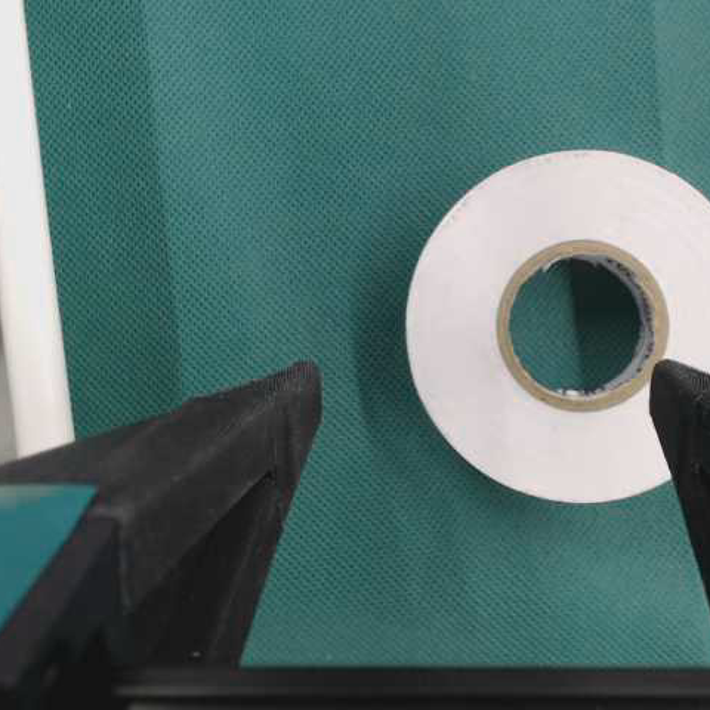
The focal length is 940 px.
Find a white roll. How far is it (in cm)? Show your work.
Location: (611, 210)
Endpoints: (465, 456), (691, 186)
Span in the image = sqrt((691 - 465)^2 + (456 - 186)^2) = 352 px
Real span: about 7.5 cm
Distance from the camera = focal length * real span / span in the image = 940 * 7.5 / 352 = 20.0 cm
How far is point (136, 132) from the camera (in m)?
0.217
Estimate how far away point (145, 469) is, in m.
0.109
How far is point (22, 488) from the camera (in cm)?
10.2
